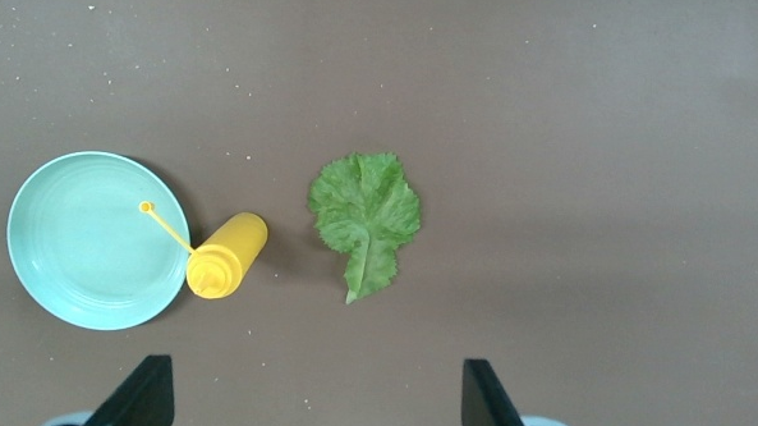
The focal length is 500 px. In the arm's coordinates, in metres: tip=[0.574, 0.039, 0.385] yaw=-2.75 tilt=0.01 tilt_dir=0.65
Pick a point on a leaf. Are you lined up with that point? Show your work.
Leaf: pixel (364, 204)
Going straight down, the gripper lands at: (345, 203)
Error right in the picture ≈ 0.020 m
Error up in the picture ≈ -0.001 m
Picture right, in the arm's axes = (cos(yaw), sin(yaw)) = (cos(-2.75), sin(-2.75)) = (-0.924, -0.382)
Picture up, in the arm's axes = (-sin(yaw), cos(yaw)) = (0.382, -0.924)
Move = error right × picture right + error up × picture up = 0.020 × (-0.924, -0.382) + (-0.001) × (0.382, -0.924) = (-0.019, -0.007) m
Goal = tip + move = (0.574, 0.039) + (-0.019, -0.007) = (0.555, 0.032) m
Length of the move = √((-0.019)² + (-0.007)²) = 0.02025 m
Lined up (within 0.02 m)? 0.02025 ≥ 0.02, so no
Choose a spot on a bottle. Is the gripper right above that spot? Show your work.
Bottle: pixel (219, 264)
Going straight down, the gripper lands at: (345, 203)
Error right in the picture ≈ -0.102 m
Error up in the picture ≈ -0.028 m
Picture right, in the arm's axes = (cos(yaw), sin(yaw)) = (cos(-2.75), sin(-2.75)) = (-0.924, -0.382)
Picture up, in the arm's axes = (-sin(yaw), cos(yaw)) = (0.382, -0.924)
Move = error right × picture right + error up × picture up = -0.102 × (-0.924, -0.382) + (-0.028) × (0.382, -0.924) = (0.084, 0.065) m
Goal = tip + move = (0.574, 0.039) + (0.084, 0.065) = (0.658, 0.104) m
Length of the move = √(0.084² + 0.065²) = 0.106 m
Lined up (within 0.02 m)? 0.106 ≥ 0.02, so no
